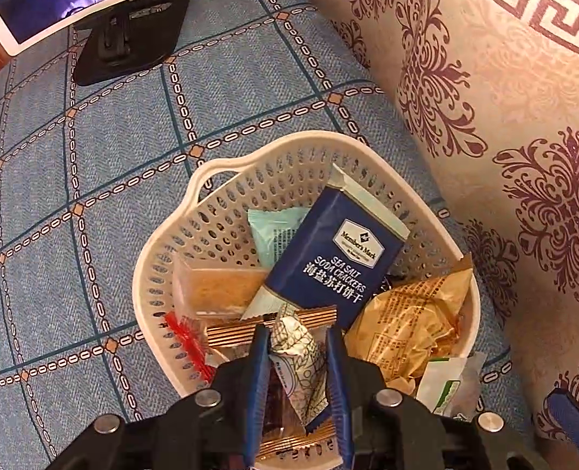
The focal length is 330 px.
Q: Can you tell me which is farther away, the point at x=448, y=129 or the point at x=100, y=136? Tell me briefly.
A: the point at x=100, y=136
Q: Which one is deeper in the image, the point at x=548, y=108 or the point at x=476, y=216? Tell me briefly.
A: It's the point at x=476, y=216.
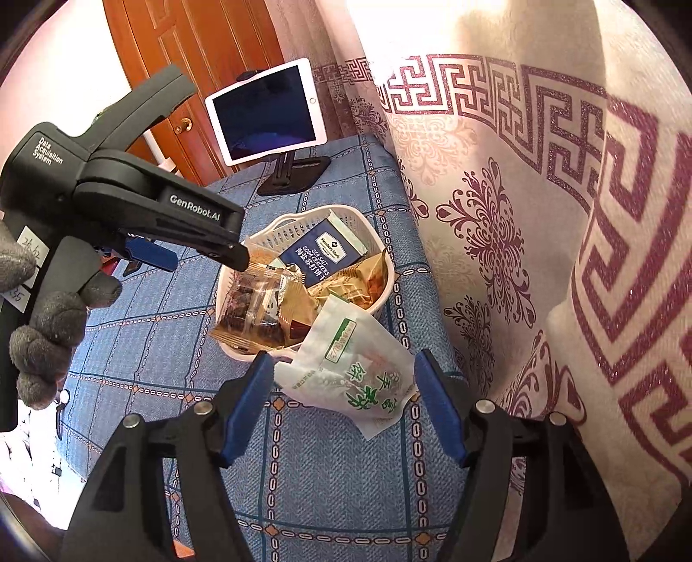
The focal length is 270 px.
Q: Can you tell me which is farther away, the point at x=219, y=285 or the point at x=501, y=331? Tell me briefly.
A: the point at x=219, y=285
Q: Which one is deeper in the image, the point at x=466, y=126 or the point at x=257, y=135? Tell me briefly.
A: It's the point at x=257, y=135.
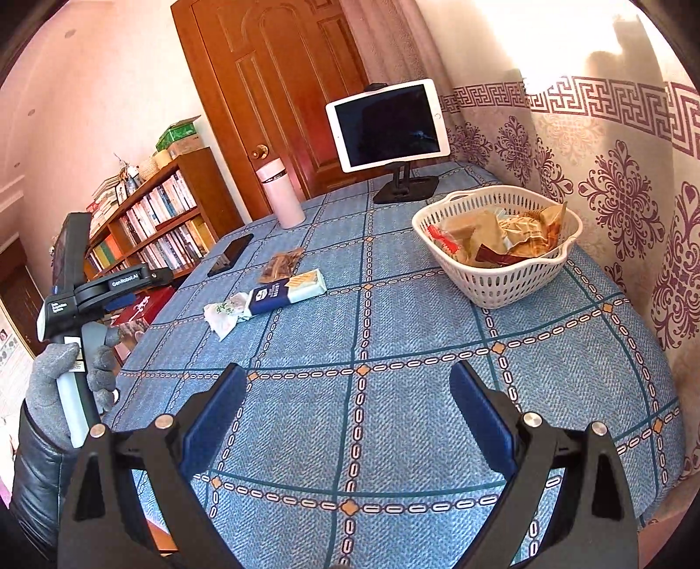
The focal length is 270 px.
Q: Can you tell me which is farther away, the point at x=287, y=141 or the point at x=403, y=370? Tell me briefly.
A: the point at x=287, y=141
Q: Which one is deeper in the image, the point at x=387, y=181 or the point at x=172, y=116? Tell me briefly.
A: It's the point at x=172, y=116.
